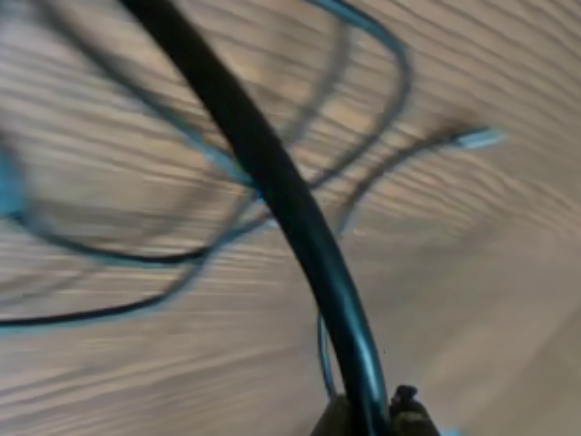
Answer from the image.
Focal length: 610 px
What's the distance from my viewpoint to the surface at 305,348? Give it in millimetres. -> Roughly 416mm.
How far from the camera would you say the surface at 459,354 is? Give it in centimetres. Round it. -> The surface at 459,354 sits about 65cm away.
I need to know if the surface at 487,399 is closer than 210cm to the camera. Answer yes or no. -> yes
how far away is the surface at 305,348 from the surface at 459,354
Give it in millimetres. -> Straight line: 295mm.
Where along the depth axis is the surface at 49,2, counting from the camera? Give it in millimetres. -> 176mm or so.
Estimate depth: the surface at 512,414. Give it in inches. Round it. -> Its depth is about 37in.
